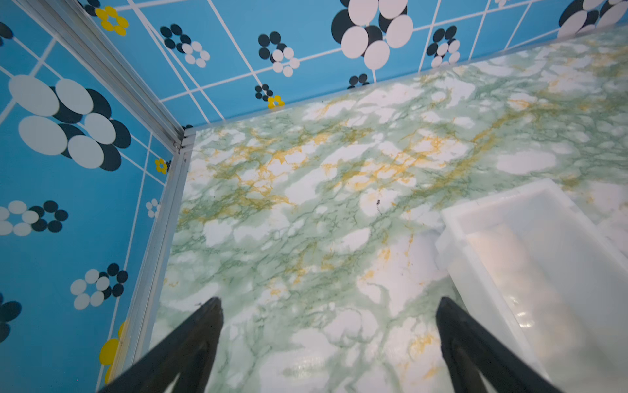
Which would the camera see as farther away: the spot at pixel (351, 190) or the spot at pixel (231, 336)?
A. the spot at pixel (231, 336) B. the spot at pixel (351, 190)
B.
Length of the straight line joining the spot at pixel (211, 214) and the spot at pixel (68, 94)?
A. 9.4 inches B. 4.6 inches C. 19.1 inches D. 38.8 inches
A.
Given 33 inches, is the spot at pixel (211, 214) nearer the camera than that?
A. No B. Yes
B.
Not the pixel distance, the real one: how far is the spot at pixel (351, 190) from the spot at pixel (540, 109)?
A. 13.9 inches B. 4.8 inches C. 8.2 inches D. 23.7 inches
A.
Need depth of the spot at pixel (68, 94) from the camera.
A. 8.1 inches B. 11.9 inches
B.
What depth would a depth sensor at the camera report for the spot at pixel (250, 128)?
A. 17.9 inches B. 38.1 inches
A.
